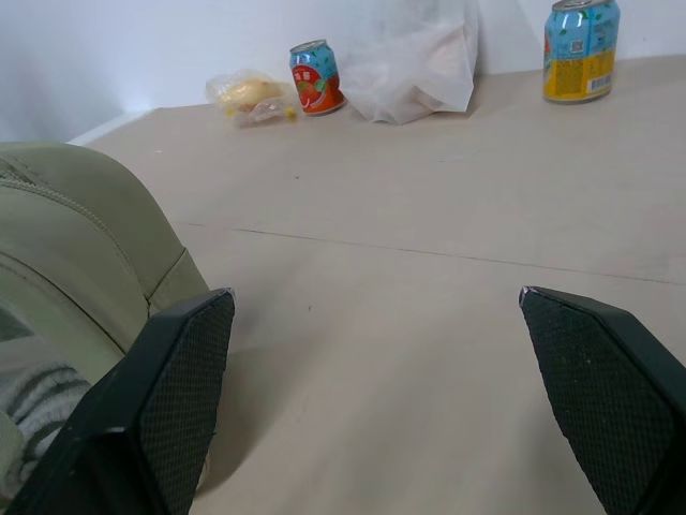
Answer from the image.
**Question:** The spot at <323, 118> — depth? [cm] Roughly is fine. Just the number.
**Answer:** 57

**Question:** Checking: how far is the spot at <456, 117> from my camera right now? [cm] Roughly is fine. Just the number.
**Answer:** 44

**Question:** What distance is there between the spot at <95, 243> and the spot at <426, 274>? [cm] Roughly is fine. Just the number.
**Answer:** 18

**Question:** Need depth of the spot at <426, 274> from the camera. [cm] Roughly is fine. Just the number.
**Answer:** 26

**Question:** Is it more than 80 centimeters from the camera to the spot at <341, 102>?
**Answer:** No.

